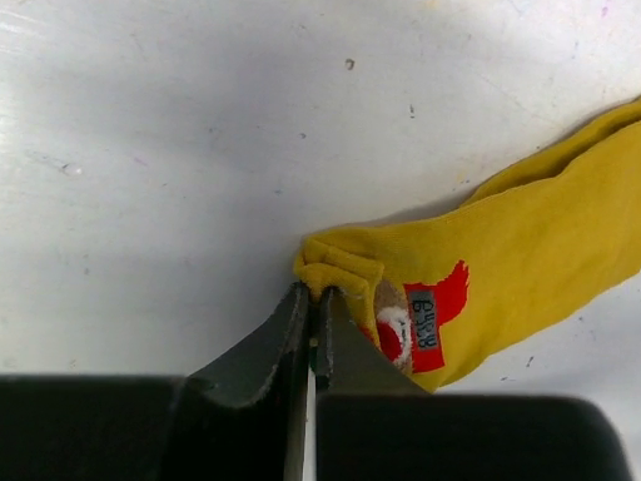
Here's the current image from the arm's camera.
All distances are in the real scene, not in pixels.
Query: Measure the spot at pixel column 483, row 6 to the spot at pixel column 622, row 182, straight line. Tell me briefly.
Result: Best guess: 9.6 cm.
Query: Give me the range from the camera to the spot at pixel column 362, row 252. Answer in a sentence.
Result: It's roughly 15.0 cm from the lens.
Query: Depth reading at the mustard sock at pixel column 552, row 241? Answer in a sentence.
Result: It's roughly 18.1 cm from the lens.
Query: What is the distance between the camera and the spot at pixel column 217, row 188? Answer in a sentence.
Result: The depth is 13.2 cm.
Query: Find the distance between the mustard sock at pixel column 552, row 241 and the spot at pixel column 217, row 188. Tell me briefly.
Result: Best guess: 12.6 cm.
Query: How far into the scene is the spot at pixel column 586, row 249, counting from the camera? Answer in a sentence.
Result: The depth is 19.3 cm.
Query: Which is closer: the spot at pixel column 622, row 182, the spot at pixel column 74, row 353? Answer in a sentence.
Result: The spot at pixel column 74, row 353 is closest.
